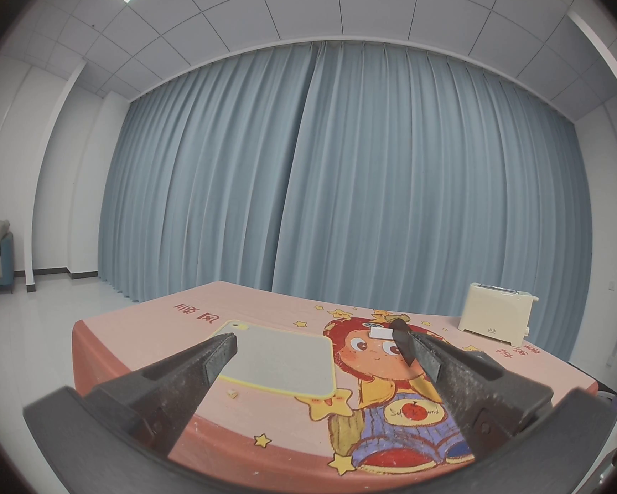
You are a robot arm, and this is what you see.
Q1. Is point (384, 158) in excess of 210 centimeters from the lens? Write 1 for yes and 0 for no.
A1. 0

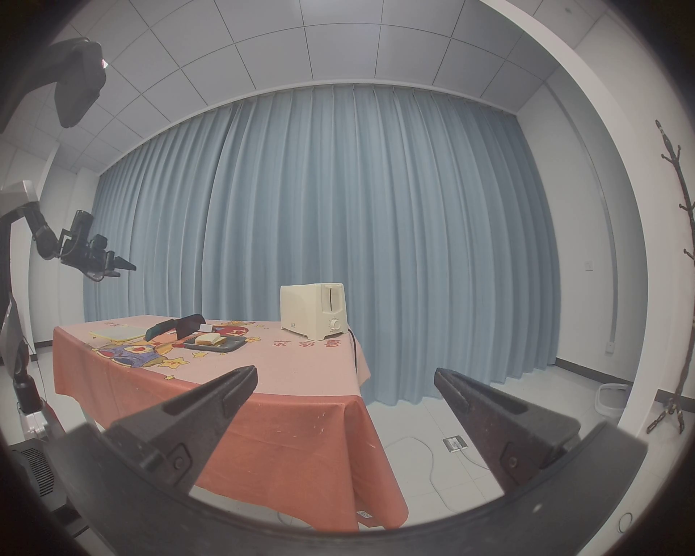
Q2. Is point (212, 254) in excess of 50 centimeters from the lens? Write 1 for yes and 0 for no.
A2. 1

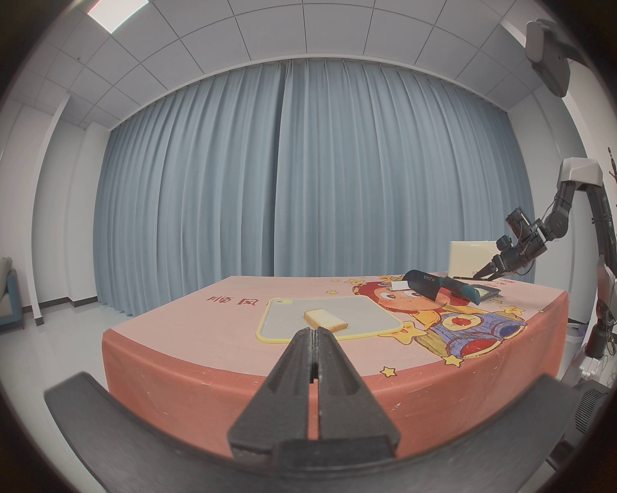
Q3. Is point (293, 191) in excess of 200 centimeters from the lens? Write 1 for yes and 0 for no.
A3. 0

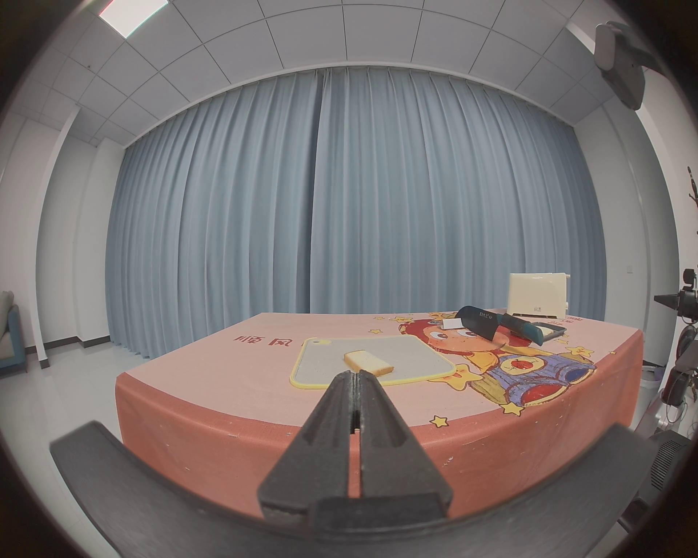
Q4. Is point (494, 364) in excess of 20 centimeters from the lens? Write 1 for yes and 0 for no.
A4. 1

